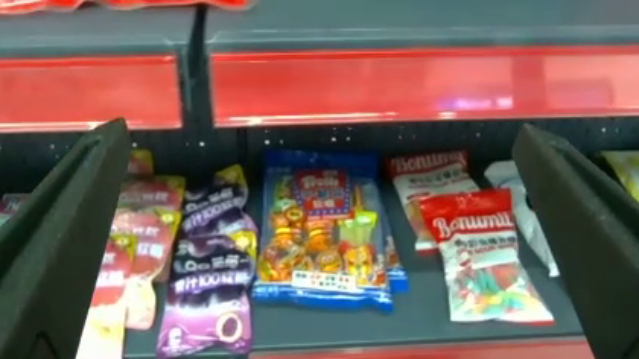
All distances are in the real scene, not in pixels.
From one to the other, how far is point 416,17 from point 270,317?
1.244 feet

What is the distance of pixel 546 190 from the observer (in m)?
0.118

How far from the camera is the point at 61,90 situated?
251 mm

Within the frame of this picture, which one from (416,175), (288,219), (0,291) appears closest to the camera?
(0,291)

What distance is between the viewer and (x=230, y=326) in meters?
0.539

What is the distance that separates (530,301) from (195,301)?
1.222 feet

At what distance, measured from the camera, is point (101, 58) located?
248 mm

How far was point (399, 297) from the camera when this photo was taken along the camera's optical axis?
0.581 metres

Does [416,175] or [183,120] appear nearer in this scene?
[183,120]

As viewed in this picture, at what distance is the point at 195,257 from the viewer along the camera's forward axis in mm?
599

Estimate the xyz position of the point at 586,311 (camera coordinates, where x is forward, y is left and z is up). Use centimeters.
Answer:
(10.3, -5.2, -2.6)

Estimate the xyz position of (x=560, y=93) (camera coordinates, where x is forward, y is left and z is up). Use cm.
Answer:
(27.6, -12.9, 4.6)

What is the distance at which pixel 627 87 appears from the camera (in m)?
0.279

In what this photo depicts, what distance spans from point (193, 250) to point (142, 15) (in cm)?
38.1

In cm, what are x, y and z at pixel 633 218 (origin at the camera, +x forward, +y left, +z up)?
(9.7, -5.8, -0.7)

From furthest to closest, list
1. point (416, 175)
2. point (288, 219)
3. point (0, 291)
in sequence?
point (416, 175)
point (288, 219)
point (0, 291)

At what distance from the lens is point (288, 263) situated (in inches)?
22.12

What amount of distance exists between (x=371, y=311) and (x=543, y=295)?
0.202 m

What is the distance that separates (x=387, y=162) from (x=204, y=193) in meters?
0.252

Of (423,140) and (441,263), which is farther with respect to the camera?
(423,140)

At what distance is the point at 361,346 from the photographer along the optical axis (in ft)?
1.773

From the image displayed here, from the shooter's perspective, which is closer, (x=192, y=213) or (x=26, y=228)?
(x=26, y=228)

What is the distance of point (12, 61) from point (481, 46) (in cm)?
24.2
